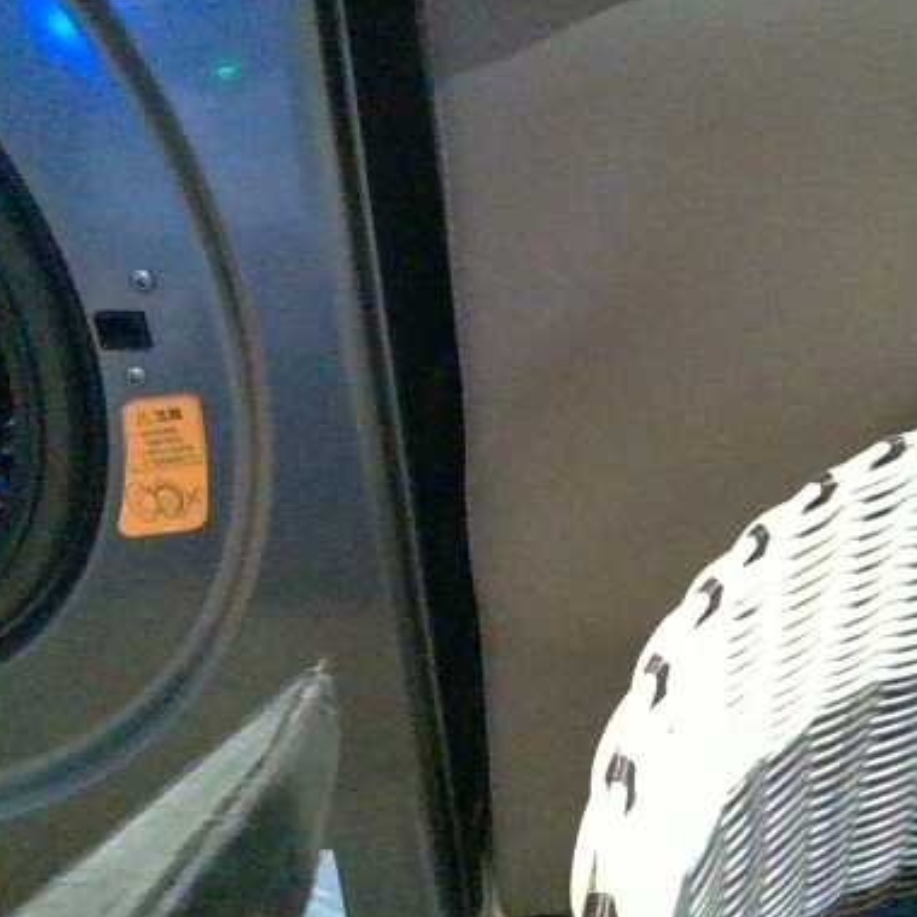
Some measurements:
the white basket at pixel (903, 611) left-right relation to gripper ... right
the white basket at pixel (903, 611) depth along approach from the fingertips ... 8in
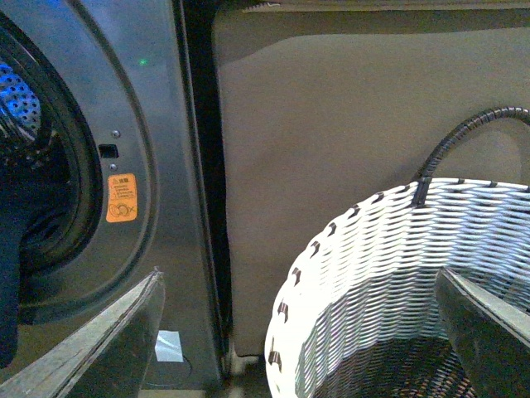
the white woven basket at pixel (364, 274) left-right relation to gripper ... right
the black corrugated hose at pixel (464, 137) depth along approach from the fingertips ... 10in
